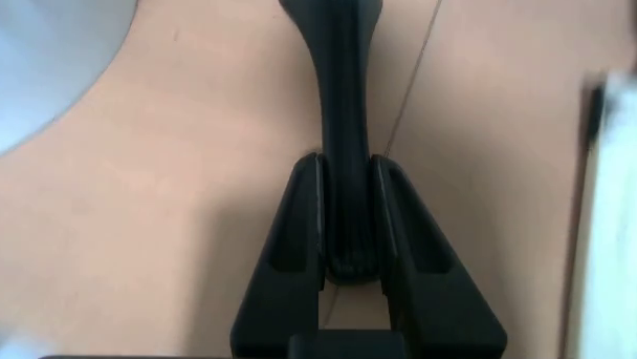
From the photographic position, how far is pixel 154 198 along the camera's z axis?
126 millimetres

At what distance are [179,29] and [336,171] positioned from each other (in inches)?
3.98

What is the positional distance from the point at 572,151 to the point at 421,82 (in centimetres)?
6.5

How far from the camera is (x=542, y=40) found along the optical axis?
0.154 meters

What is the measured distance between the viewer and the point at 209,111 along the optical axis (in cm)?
13.8

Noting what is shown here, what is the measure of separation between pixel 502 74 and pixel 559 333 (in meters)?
0.103

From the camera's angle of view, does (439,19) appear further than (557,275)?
Yes

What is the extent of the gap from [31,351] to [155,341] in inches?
1.61

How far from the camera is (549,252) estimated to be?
0.119 m

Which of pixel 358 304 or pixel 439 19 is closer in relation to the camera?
pixel 358 304

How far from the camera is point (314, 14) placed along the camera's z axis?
131 millimetres

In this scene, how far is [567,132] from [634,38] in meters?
0.060

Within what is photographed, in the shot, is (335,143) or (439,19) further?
(439,19)

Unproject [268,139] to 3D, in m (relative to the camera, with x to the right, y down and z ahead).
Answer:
(-0.019, -0.016, 0.134)

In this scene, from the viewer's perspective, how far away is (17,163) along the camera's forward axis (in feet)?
0.430

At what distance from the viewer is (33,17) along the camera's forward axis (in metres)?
0.120

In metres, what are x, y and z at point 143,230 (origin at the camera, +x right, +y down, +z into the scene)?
(-0.063, 0.018, 0.122)

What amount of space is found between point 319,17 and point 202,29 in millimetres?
57

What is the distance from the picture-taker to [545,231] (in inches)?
4.80

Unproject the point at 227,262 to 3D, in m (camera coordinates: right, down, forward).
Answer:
(-0.031, 0.029, 0.119)

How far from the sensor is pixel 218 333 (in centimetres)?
11.3
